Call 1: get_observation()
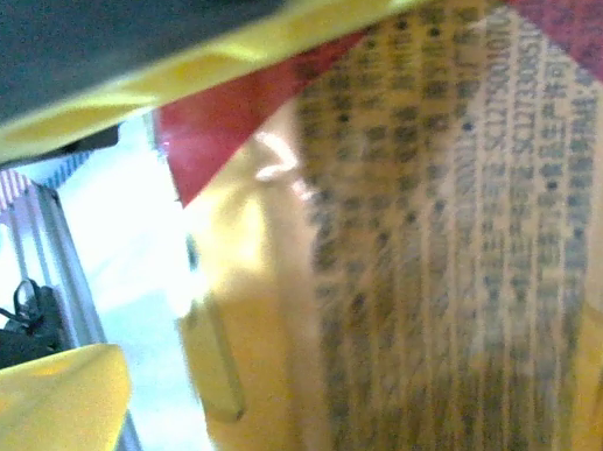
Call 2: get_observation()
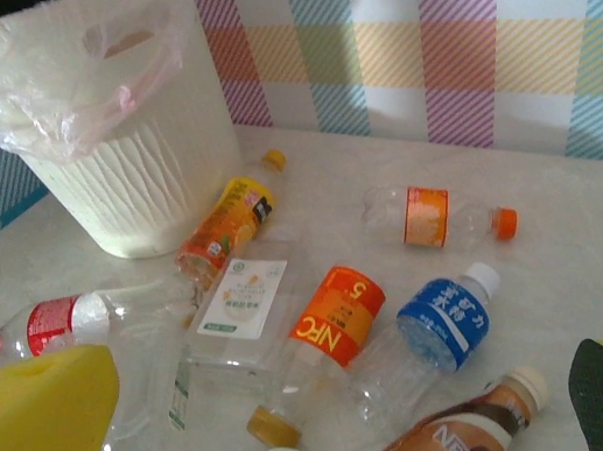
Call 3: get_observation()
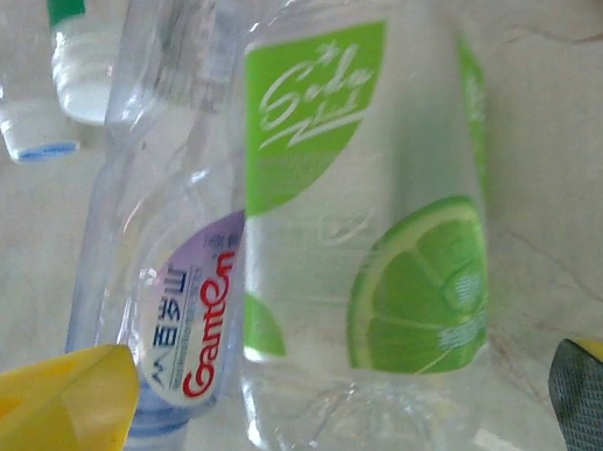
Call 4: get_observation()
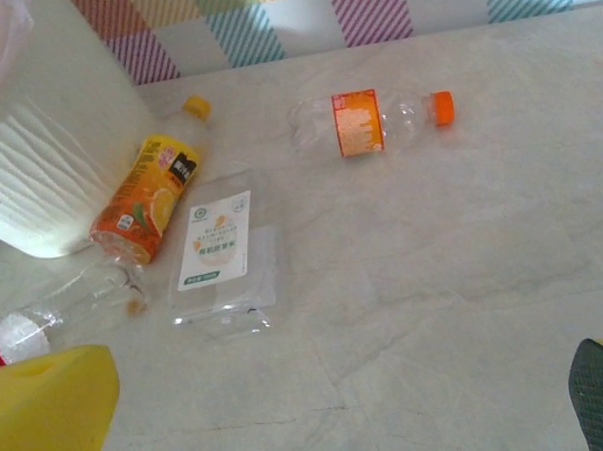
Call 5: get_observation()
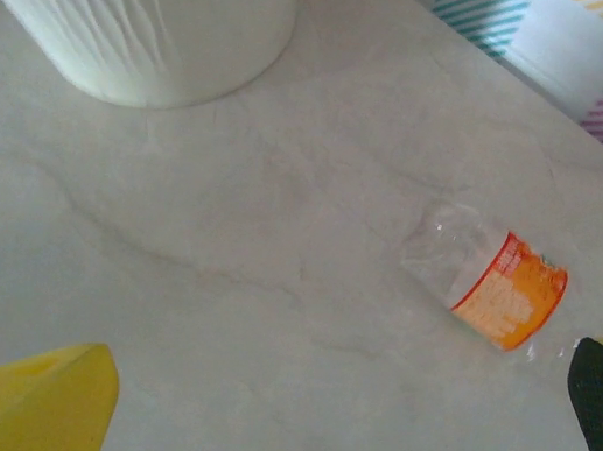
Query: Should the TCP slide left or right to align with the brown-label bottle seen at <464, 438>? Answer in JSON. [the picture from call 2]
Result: {"answer": "right"}
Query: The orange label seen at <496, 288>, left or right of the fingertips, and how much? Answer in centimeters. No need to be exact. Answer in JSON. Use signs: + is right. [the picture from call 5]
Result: {"right_cm": 8}
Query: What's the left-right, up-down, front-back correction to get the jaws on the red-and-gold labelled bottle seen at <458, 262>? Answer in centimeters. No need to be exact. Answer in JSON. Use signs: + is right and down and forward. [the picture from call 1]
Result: {"right_cm": 2, "down_cm": -4, "forward_cm": -2}
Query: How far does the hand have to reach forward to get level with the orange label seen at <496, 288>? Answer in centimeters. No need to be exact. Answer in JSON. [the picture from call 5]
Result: {"answer_cm": 13}
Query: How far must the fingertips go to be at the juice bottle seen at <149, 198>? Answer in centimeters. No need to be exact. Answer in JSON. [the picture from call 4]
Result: {"answer_cm": 40}
